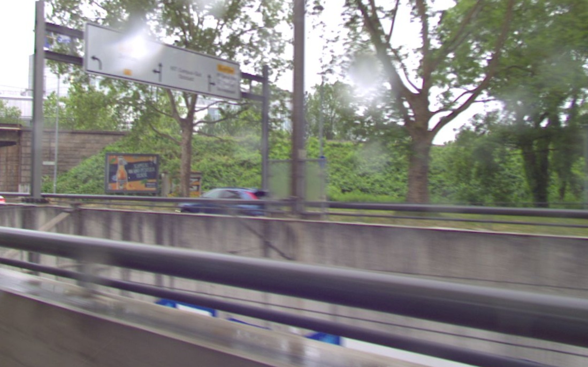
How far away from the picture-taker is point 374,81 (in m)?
29.2

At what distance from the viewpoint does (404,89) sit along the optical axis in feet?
82.6

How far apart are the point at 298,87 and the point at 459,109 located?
14.2 meters

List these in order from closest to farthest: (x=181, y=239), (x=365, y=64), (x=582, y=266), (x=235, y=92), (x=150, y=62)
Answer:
(x=582, y=266)
(x=181, y=239)
(x=150, y=62)
(x=235, y=92)
(x=365, y=64)

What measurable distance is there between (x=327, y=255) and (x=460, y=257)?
262 centimetres

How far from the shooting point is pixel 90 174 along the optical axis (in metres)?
41.0

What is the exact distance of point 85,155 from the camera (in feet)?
152

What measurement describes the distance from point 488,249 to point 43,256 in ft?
46.3

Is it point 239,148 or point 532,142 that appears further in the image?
point 239,148

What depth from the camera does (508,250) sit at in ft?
30.1

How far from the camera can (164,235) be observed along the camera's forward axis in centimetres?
1385

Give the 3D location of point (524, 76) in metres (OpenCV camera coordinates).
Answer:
(11.68, -5.34, 28.80)

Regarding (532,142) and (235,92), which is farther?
(532,142)

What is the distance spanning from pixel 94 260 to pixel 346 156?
38.8 metres

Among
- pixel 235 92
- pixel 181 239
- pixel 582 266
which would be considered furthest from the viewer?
pixel 235 92

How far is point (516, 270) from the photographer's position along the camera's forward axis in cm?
912

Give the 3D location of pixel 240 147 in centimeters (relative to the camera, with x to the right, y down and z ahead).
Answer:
(-514, -333, 5020)

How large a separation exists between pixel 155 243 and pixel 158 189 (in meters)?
25.0

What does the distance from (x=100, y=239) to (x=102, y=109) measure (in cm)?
2427

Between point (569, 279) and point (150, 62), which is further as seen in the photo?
point (150, 62)

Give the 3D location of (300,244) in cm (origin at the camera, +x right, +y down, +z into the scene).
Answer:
(11, 126, 1140)

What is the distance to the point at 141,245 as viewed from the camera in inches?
566

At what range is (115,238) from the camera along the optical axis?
15.0 meters
